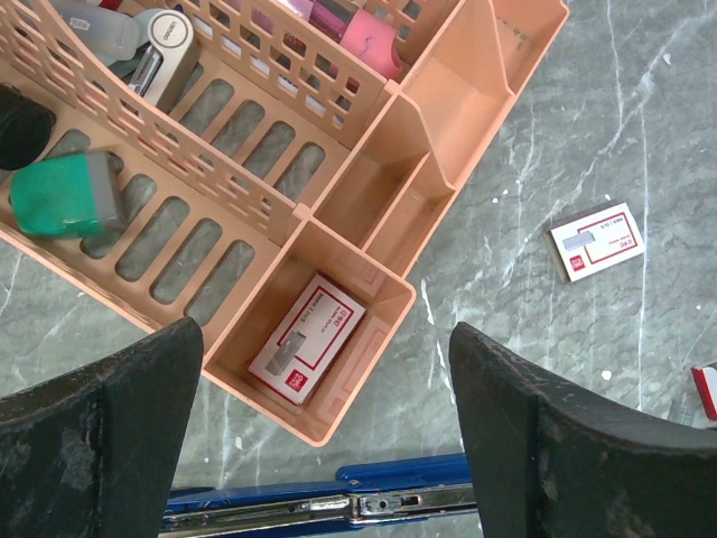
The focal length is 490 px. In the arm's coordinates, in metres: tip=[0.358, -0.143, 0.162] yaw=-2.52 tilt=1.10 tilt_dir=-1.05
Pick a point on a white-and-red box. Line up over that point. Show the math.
White-and-red box: pixel (314, 331)
Going straight down, the gripper lands at: (286, 347)
Gap right in the image ≈ 0.016 m
Gap up in the image ≈ 0.011 m
Image right, in the arm's axes = (cos(yaw), sin(yaw)) = (cos(-2.52), sin(-2.52)) = (-0.813, -0.582)
Image up, in the arm's axes = (-sin(yaw), cos(yaw)) = (0.582, -0.813)
Move = gap right · image right + gap up · image up = 0.016 · (-0.813, -0.582) + 0.011 · (0.582, -0.813) = (-0.007, -0.018) m
Goal = tip + move = (0.358, -0.143) + (-0.007, -0.018) = (0.351, -0.161) m
Length of the move = √((-0.007)² + (-0.018)²) = 0.019 m
Lined up already (within 0.02 m)? 0.019 < 0.02, so yes
